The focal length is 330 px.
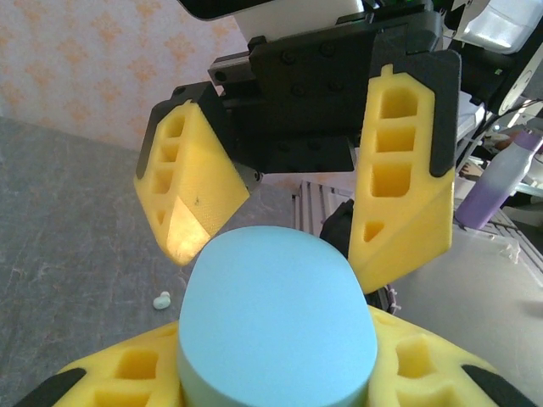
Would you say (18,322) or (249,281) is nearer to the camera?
(249,281)

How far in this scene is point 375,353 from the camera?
64 millimetres

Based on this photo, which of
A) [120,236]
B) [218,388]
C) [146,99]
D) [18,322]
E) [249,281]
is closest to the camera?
[218,388]

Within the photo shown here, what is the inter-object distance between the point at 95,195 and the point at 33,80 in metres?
0.35

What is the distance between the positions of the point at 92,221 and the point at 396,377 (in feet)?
1.80

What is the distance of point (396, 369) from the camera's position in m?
0.06

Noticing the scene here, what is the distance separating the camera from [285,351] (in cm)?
6.2

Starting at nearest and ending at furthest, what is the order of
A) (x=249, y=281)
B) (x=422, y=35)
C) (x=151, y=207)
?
(x=249, y=281) → (x=422, y=35) → (x=151, y=207)

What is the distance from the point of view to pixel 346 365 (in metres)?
0.06

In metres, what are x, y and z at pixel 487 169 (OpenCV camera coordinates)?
(0.503, -0.080, 0.756)

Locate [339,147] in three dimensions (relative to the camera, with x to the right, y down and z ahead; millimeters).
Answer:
(34, -27, 156)

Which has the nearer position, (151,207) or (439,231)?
(439,231)

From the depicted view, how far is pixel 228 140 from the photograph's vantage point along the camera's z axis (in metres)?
0.16

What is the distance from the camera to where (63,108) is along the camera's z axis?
733mm

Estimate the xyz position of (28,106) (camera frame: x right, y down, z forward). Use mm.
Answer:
(-532, -218, 735)

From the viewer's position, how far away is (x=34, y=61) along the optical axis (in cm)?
68.0

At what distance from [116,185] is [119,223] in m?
0.11

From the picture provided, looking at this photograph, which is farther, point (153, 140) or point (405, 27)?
point (153, 140)

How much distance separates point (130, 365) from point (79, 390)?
1.4 cm

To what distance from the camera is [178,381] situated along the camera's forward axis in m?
0.06

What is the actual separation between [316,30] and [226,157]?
65 millimetres

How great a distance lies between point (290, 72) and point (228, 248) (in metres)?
0.08

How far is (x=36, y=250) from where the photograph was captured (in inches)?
17.73
